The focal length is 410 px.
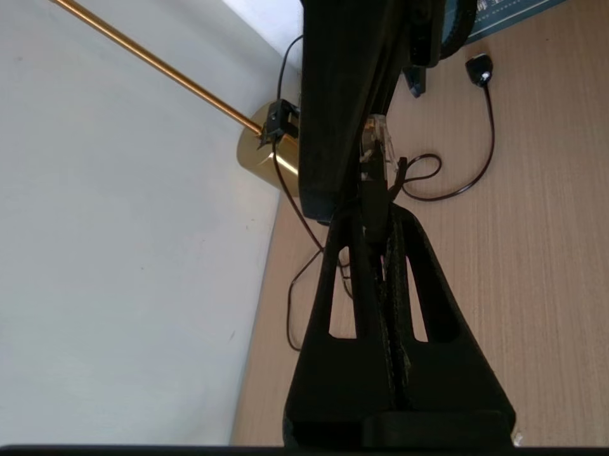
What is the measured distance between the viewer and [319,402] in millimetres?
72

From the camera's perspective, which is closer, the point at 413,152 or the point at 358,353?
the point at 358,353

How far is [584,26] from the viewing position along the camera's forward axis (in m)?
0.446

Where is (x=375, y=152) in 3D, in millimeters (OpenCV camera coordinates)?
(21, -22, 122)

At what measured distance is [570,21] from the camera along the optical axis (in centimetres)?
46.1

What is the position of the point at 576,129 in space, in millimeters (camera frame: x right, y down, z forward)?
(280, -102, 405)

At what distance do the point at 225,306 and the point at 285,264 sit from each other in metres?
0.108

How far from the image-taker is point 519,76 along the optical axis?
0.481 metres

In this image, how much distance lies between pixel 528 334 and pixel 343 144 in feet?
1.102

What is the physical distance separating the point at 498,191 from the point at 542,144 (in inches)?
2.61

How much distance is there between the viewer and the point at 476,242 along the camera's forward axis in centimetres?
43.4

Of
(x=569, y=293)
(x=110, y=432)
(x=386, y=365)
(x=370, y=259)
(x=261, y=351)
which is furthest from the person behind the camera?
(x=261, y=351)

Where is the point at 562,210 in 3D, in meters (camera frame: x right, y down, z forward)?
(0.251, -0.017, 0.384)

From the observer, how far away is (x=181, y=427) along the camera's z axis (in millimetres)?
517

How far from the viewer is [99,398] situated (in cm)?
46.2

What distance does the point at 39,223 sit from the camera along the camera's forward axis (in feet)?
1.514

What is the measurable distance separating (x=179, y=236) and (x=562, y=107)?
491 mm

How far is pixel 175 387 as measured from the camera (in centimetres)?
52.3

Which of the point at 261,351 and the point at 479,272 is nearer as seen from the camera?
the point at 479,272

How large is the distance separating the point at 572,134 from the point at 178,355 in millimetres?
524

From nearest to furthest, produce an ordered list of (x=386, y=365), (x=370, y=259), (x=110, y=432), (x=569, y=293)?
(x=386, y=365)
(x=370, y=259)
(x=569, y=293)
(x=110, y=432)

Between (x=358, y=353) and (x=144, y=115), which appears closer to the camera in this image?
(x=358, y=353)

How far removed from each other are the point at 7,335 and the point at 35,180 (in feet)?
0.537
